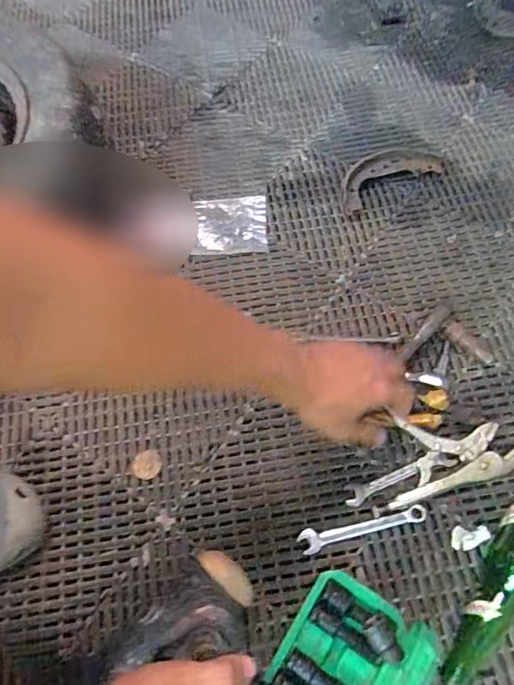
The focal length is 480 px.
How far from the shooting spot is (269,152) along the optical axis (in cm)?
82.8

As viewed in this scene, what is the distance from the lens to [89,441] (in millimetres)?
612

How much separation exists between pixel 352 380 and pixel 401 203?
0.429 meters

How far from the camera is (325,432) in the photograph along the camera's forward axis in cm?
44.6

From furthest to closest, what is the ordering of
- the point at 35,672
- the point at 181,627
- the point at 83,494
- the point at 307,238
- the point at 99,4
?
the point at 99,4
the point at 307,238
the point at 83,494
the point at 35,672
the point at 181,627

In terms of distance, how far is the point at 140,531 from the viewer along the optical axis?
1.851ft

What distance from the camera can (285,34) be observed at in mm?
986

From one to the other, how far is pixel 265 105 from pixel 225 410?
593 mm

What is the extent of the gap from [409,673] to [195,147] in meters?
0.788

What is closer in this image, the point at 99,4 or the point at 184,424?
the point at 184,424

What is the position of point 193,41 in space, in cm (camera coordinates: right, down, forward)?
(-13.1, -62.1, 98.8)

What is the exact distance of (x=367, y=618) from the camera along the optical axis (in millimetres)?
484

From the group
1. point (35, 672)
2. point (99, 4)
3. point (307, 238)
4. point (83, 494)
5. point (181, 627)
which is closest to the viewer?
point (181, 627)

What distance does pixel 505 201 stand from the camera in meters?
0.758

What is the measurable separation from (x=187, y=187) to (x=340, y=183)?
247mm

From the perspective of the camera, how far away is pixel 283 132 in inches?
33.51

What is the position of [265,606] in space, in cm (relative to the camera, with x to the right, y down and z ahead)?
(0.9, 28.8, 52.2)

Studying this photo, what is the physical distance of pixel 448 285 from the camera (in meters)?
0.693

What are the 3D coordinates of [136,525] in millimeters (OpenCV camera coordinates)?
(-142, 217, 567)

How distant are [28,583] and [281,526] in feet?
0.967

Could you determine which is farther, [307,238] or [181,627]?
[307,238]

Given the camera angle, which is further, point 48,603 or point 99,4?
point 99,4

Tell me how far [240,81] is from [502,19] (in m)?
0.541
